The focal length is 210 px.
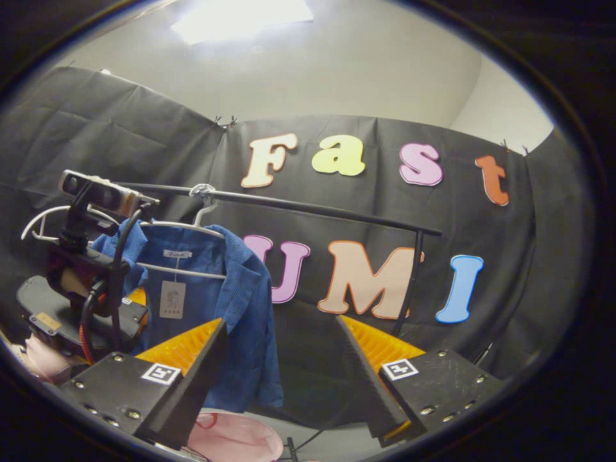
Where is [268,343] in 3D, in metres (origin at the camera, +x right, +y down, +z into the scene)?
(-0.089, 0.321, 0.434)

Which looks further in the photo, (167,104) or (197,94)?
(197,94)

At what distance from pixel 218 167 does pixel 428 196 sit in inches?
41.63

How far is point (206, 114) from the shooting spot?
1.061 meters

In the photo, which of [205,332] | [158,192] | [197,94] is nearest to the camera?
[205,332]

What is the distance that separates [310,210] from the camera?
371 millimetres

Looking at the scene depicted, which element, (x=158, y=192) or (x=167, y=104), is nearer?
(x=158, y=192)

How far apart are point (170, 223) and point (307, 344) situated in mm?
694

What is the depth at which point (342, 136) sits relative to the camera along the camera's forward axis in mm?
865

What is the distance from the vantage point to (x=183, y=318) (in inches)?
12.14

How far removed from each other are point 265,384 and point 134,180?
967mm

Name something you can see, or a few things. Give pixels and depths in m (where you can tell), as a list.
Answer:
- pink hamper (235, 437)
- paper tag (172, 299): 0.294 m

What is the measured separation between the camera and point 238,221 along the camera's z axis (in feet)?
2.888

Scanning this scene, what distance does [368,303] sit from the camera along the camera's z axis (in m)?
0.680

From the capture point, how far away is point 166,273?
28.8 centimetres

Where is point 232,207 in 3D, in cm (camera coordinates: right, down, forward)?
(-35.2, -12.8, 90.8)

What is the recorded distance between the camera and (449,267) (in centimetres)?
62.7

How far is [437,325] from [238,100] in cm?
172.2
